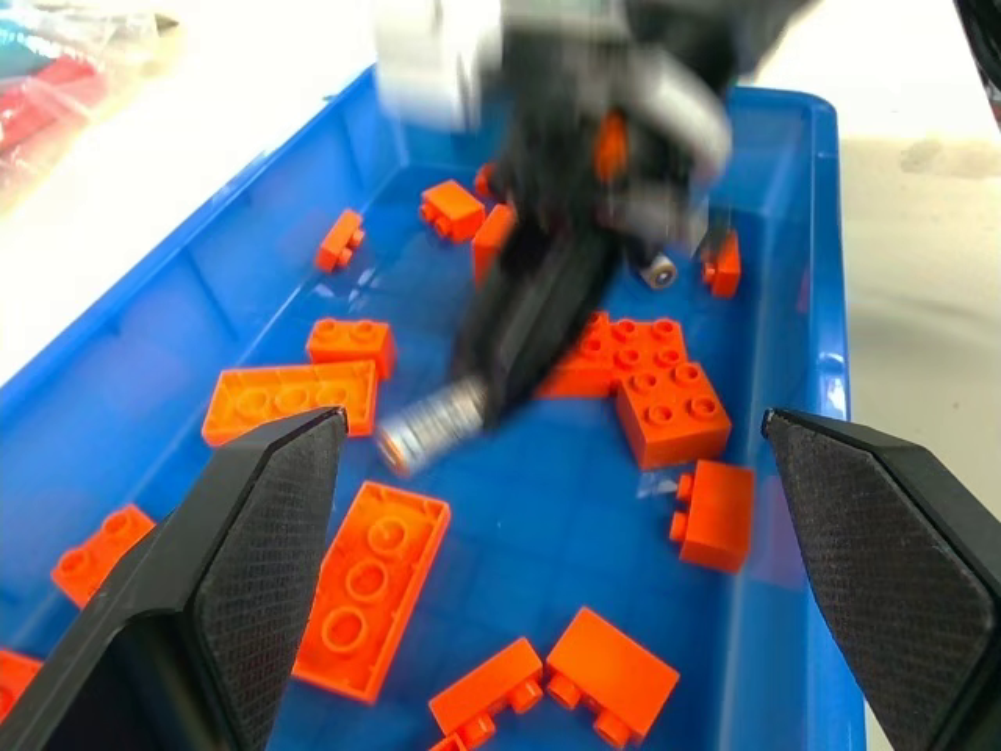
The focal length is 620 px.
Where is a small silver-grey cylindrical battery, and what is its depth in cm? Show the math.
Pixel: (446, 418)
Endpoints: (383, 456), (485, 395)
Size in pixels = √((485 - 383)² + (456 - 395)²) = 119 px
True size ≈ 3.4 cm
Depth = focal length · true size / size in pixels = 620 · 3.4 / 119 = 17.7 cm
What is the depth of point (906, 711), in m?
0.067
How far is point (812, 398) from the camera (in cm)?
15.8
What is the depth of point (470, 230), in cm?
31.1
